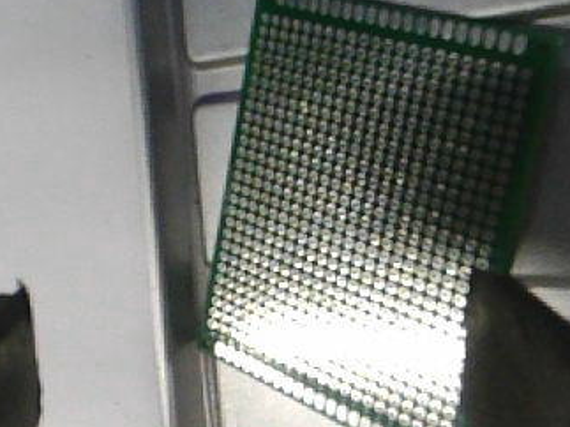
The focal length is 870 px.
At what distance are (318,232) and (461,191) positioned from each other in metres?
0.031

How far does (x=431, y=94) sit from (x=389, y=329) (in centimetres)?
4.4

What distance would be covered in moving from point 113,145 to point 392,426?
8.9cm

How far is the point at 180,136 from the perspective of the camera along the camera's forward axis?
0.186 meters

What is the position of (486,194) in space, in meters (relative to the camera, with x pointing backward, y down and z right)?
(-0.149, -0.003, 0.034)

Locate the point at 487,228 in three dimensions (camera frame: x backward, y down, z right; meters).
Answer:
(-0.150, 0.002, 0.034)

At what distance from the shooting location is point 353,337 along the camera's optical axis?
0.552ft

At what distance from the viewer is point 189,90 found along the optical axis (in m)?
0.185

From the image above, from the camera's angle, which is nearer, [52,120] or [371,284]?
[371,284]

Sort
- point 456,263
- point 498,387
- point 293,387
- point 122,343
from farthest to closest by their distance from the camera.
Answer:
point 122,343 → point 293,387 → point 456,263 → point 498,387

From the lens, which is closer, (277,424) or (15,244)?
(277,424)

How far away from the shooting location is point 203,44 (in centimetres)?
18.1

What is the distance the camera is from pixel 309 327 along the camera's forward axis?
6.84 inches

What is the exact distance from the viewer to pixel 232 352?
0.609ft

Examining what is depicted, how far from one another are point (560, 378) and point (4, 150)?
0.172 meters

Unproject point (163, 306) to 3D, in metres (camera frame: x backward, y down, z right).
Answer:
(-0.187, 0.020, -0.026)

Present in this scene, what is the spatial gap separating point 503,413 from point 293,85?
0.268 feet

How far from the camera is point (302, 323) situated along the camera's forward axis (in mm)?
174

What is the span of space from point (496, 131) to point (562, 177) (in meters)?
0.012

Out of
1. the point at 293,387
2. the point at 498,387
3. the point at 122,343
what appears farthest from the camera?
the point at 122,343

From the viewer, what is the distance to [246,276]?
18.1cm

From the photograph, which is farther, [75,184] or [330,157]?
[75,184]

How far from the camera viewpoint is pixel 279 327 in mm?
178
